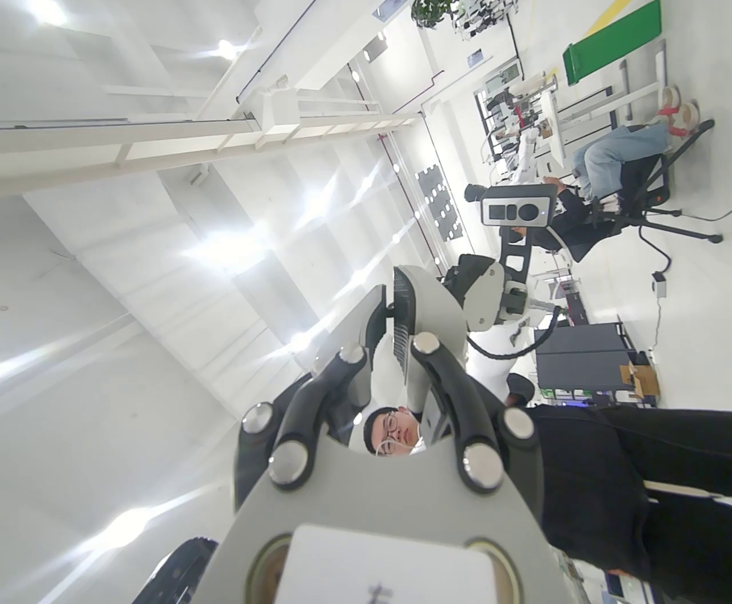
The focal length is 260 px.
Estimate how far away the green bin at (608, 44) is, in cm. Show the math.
Physical size ~ 21.4 cm
Edge pixels: (605, 27), (622, 56)
Apparent size = sqrt((622 - 605)**2 + (56 - 27)**2) = 34 px
Distance = focal length * physical size / apparent size = 260 * 21.4 / 34 = 163.6 cm
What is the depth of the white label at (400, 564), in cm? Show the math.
Physical size ~ 3.6 cm
Edge pixels: (285, 564), (492, 564)
Apparent size = 492 - 285 = 207 px
Distance = focal length * physical size / apparent size = 260 * 3.6 / 207 = 4.5 cm
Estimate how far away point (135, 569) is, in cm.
297.9
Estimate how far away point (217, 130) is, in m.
4.06
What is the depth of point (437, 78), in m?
6.24
